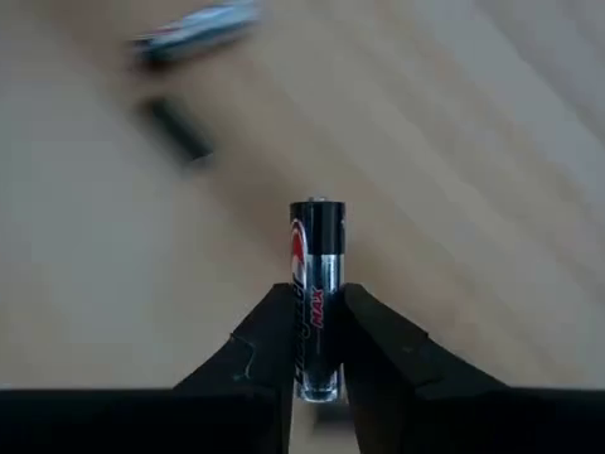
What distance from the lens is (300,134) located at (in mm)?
178

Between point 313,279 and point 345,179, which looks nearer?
point 313,279

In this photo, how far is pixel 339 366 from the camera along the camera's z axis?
0.094m

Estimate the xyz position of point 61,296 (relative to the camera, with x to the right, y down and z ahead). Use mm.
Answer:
(-105, 30, 171)

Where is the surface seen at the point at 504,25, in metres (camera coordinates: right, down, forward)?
(0.088, -0.088, 0.184)

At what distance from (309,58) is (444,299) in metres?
0.121

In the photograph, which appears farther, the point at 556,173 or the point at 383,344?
the point at 556,173

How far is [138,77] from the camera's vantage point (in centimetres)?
17.1

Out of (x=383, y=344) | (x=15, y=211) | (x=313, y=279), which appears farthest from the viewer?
(x=15, y=211)

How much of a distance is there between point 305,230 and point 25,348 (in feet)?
0.499

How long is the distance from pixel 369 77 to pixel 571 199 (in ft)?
0.346

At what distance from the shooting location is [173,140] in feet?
0.567

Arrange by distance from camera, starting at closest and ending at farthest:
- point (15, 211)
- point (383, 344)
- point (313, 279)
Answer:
point (383, 344) → point (313, 279) → point (15, 211)

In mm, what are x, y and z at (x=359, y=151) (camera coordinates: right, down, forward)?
(25, -33, 180)

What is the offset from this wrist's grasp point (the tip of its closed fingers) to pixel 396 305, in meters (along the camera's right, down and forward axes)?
(0.037, 0.016, 0.074)

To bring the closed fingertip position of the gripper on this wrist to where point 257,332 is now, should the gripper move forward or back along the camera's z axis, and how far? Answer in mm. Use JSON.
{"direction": "back", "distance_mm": 35}

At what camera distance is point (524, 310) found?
0.189 meters

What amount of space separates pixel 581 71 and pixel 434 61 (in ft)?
0.218

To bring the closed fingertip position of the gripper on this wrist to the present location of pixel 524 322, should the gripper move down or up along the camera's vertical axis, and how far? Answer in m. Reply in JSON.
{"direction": "down", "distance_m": 0.024}

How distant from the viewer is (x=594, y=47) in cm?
18.8

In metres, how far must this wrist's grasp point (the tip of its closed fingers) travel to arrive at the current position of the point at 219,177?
0.087

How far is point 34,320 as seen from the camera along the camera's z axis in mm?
170

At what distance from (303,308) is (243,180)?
94 millimetres

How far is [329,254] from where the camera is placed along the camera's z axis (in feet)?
0.311

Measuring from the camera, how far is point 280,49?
0.176m

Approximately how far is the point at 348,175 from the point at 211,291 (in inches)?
3.09

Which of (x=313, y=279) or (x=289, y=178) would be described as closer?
(x=313, y=279)
